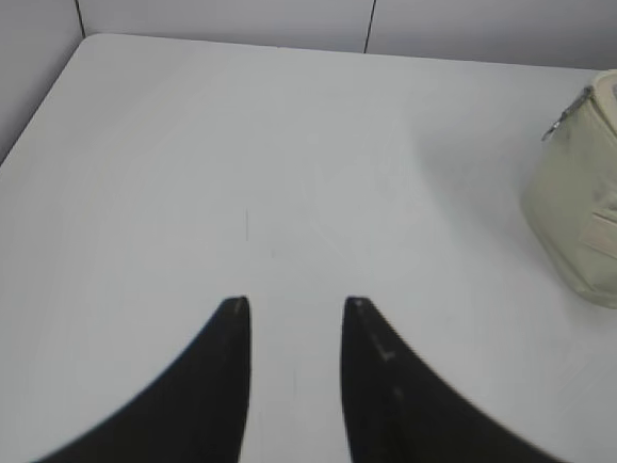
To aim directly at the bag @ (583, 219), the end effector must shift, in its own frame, down.
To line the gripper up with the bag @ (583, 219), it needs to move 22.3 cm right.
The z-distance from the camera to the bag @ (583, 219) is 40.4 cm.
